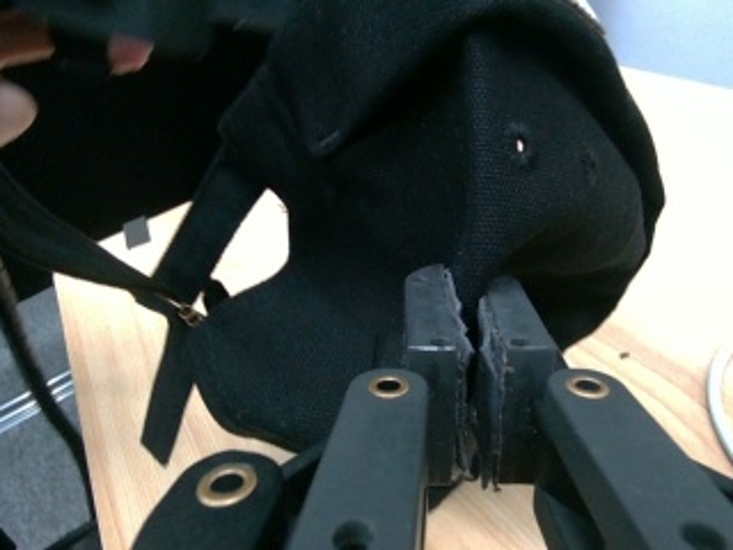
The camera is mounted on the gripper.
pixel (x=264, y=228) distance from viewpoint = 0.434 m
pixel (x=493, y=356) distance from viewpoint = 0.083 m
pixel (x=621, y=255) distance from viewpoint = 0.154 m
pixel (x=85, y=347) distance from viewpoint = 0.362 m
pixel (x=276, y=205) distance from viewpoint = 0.459 m
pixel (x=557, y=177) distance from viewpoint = 0.103 m
